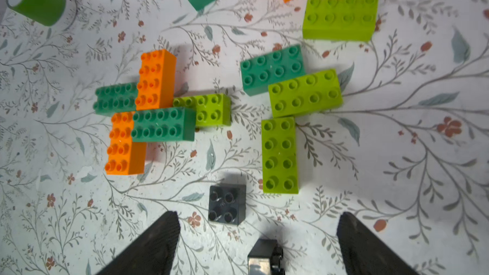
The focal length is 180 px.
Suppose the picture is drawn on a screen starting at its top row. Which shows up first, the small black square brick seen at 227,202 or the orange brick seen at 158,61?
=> the orange brick
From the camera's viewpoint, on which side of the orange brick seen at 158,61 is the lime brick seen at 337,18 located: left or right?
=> right
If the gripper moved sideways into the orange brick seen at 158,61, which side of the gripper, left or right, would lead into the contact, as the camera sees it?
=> left
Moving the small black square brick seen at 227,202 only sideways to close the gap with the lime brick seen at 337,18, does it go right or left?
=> right
